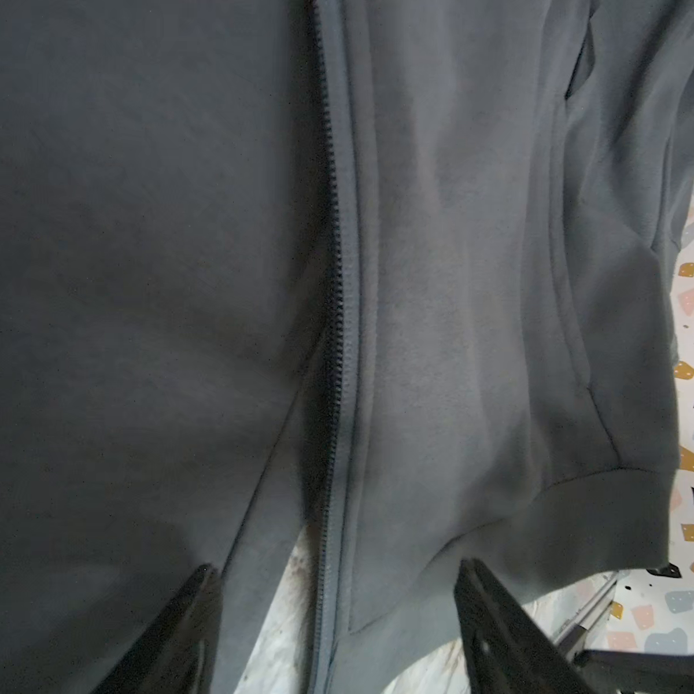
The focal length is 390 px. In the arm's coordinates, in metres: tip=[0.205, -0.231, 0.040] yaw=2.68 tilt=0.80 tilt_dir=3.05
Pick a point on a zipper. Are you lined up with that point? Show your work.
Zipper: at (324, 623)
Spot straight below the gripper: (270, 541)
Error right in the picture ≈ 0.014 m
Error up in the picture ≈ -0.031 m
Picture right, in the arm's axes = (cos(yaw), sin(yaw)) = (cos(2.68), sin(2.68)) = (-0.895, 0.445)
Picture up, in the arm's axes = (-sin(yaw), cos(yaw)) = (-0.445, -0.895)
Move = error right × picture right + error up × picture up = 0.014 × (-0.895, 0.445) + (-0.031) × (-0.445, -0.895) = (0.001, 0.034) m
New position = tip + move = (0.205, -0.231) + (0.001, 0.034) = (0.206, -0.197) m
Distance to move = √(0.001² + 0.034²) = 0.034 m
Lined up (within 0.02 m)? 0.034 ≥ 0.02, so no
